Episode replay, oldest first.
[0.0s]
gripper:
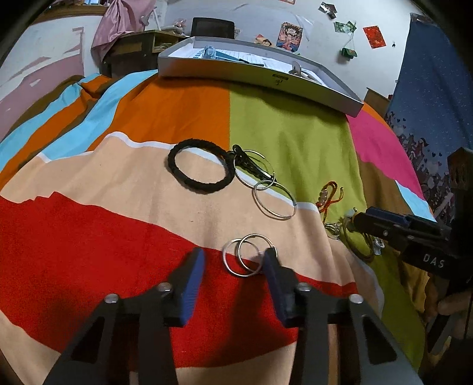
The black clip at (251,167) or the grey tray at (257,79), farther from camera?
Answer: The grey tray
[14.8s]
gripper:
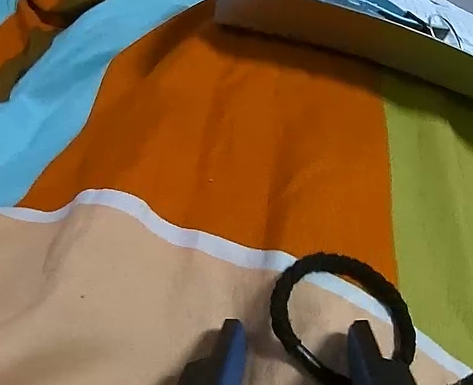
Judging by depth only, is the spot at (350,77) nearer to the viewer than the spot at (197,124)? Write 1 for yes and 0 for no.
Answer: 0
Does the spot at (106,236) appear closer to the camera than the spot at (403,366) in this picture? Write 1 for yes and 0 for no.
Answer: 0
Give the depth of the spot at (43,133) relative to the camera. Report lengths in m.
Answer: 0.208 metres
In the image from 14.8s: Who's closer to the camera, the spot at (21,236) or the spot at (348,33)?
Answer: The spot at (21,236)
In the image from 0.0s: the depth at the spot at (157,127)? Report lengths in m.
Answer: 0.168 metres
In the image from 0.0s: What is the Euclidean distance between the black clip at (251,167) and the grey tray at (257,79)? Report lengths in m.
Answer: 0.147 metres
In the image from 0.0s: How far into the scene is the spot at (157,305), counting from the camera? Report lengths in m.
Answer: 0.064 metres
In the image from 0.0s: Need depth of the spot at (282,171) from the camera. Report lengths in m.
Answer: 0.186 metres
